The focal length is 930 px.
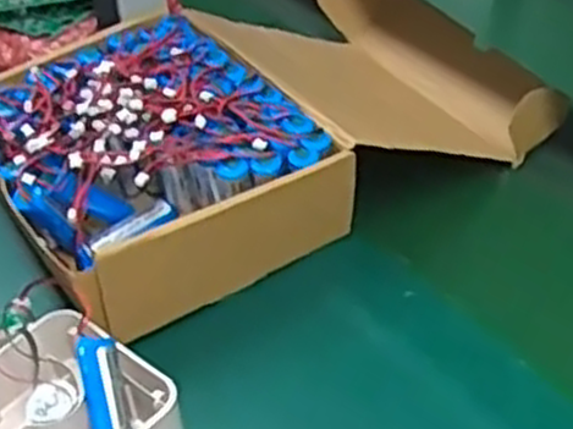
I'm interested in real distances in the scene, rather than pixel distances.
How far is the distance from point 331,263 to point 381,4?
11.83 inches

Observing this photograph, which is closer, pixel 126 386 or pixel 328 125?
pixel 126 386

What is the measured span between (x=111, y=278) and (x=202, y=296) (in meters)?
0.07

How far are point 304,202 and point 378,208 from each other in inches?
3.12

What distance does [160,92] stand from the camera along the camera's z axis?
585 mm

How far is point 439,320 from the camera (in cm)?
53.2

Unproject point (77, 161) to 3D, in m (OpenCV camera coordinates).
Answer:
(-0.122, -0.031, 0.547)

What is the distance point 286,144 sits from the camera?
55.1 cm

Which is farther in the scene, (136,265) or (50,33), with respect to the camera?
(50,33)

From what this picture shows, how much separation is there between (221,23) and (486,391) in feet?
1.14

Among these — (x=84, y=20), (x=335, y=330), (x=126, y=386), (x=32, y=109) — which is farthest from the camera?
(x=84, y=20)

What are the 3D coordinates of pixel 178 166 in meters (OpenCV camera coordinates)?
(-0.065, -0.029, 0.567)

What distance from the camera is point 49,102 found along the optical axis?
0.58 m

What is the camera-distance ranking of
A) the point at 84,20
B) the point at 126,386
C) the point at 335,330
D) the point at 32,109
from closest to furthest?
the point at 126,386 < the point at 335,330 < the point at 32,109 < the point at 84,20

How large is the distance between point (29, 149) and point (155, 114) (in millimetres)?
77

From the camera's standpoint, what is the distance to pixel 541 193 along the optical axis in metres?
0.65

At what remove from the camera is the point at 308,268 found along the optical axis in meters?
0.57

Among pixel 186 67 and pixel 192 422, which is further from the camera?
pixel 186 67

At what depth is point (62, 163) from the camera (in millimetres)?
562

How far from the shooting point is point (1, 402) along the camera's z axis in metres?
0.49

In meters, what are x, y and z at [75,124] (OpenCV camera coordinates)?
(-0.127, -0.054, 0.566)

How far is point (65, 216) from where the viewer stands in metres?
0.55

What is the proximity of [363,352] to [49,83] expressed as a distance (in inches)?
10.57
